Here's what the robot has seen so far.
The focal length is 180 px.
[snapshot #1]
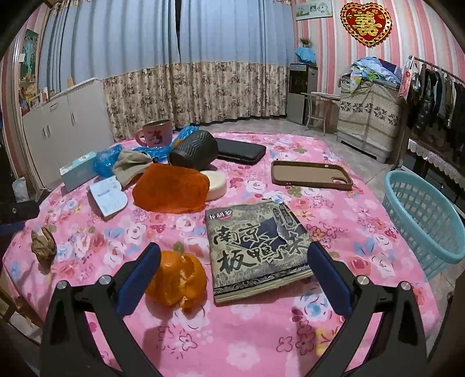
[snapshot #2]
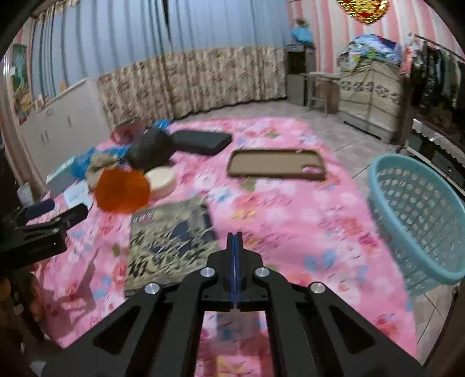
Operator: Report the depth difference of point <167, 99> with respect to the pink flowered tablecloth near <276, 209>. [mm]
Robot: 1813
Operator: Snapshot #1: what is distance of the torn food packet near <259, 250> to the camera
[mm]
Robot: 155
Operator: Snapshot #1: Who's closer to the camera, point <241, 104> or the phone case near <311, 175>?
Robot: phone case near <311, 175>
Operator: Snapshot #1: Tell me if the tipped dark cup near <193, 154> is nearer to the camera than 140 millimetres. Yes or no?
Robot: no
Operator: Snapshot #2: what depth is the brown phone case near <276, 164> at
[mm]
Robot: 269
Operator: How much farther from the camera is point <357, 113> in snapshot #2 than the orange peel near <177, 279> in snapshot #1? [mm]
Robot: 1398
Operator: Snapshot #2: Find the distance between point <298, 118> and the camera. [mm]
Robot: 1925
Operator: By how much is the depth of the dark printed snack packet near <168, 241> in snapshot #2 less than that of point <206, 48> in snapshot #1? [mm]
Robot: 1684
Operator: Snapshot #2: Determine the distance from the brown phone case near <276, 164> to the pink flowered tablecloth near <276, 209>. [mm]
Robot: 99
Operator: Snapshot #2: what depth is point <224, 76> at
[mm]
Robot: 2194
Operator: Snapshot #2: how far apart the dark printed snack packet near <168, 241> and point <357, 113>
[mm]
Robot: 2187
